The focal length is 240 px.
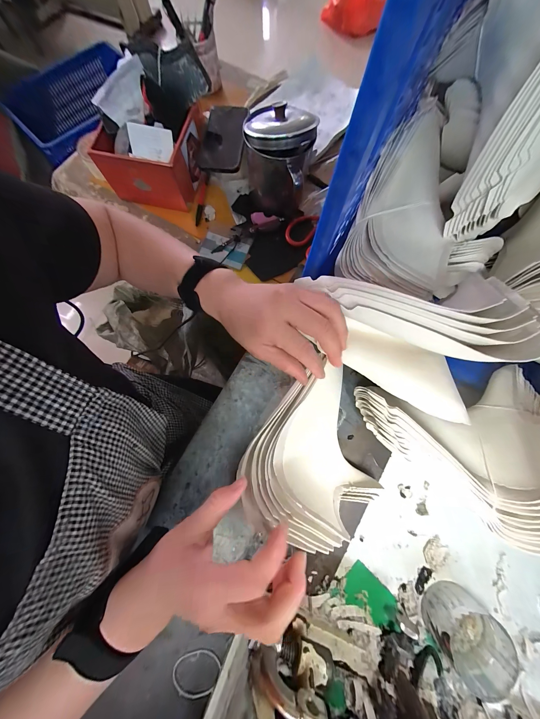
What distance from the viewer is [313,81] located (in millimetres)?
569

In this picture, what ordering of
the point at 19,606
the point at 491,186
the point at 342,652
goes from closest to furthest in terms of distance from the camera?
the point at 19,606
the point at 491,186
the point at 342,652

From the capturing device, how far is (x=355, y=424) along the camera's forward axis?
1.114 ft

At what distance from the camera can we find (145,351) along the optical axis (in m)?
0.527

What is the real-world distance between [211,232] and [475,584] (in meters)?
0.681

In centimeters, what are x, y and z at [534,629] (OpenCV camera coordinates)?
(32.4, 33.0, 28.9)

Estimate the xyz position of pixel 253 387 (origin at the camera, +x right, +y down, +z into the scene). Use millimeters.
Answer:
(-25, 42, 357)

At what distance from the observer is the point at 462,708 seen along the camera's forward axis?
0.270m

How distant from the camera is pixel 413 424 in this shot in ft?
0.836

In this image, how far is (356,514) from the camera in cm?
31.8

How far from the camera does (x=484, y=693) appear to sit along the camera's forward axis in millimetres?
240

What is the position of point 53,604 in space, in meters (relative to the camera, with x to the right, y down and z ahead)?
(-0.146, 0.165, 0.160)

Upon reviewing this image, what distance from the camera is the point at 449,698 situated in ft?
0.896

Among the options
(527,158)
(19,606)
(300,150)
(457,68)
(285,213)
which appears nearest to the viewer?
(19,606)

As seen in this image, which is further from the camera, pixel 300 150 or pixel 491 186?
pixel 300 150

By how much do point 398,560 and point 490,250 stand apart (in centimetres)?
40.0

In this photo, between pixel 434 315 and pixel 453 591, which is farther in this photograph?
pixel 453 591

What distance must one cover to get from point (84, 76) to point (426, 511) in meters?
2.404

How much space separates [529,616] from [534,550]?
174 mm

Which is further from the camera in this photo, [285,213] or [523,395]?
[285,213]

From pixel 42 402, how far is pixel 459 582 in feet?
1.604

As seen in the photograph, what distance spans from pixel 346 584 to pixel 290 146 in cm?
61.5

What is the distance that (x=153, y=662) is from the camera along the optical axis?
288 mm
